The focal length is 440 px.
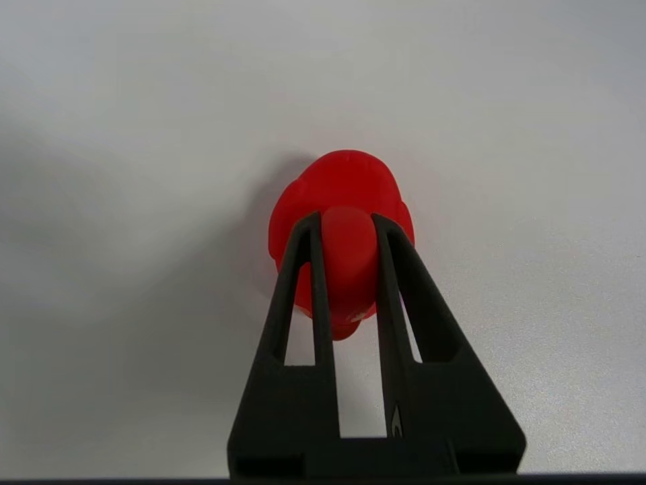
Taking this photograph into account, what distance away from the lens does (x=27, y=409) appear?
0.432ft

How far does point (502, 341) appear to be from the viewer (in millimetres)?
148

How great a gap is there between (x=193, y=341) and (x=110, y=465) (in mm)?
44

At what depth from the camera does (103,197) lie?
0.14 metres

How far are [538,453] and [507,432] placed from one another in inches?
3.92

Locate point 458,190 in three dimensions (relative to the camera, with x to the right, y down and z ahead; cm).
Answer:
(4.8, -1.8, 15.6)

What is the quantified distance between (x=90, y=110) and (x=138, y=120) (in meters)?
0.02

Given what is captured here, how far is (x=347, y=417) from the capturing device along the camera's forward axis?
14.0cm

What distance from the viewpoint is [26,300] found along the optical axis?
137 millimetres

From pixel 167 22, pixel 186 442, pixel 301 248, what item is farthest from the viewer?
pixel 167 22

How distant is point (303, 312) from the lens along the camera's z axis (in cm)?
14.2

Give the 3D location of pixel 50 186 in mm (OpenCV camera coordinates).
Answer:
(-92, -19, 144)

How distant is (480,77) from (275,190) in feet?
0.29

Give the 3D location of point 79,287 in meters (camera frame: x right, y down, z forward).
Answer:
(-0.079, 0.015, 0.139)

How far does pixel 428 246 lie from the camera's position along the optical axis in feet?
0.50

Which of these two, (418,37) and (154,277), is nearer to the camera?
(154,277)

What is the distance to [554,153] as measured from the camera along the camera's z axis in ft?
0.53

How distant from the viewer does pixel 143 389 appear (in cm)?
13.6

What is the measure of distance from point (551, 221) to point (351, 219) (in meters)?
0.09

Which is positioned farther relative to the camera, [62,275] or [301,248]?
[62,275]

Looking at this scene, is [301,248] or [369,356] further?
[369,356]

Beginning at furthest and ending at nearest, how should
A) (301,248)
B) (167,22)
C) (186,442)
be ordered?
(167,22)
(186,442)
(301,248)

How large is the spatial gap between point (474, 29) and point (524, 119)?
40 mm
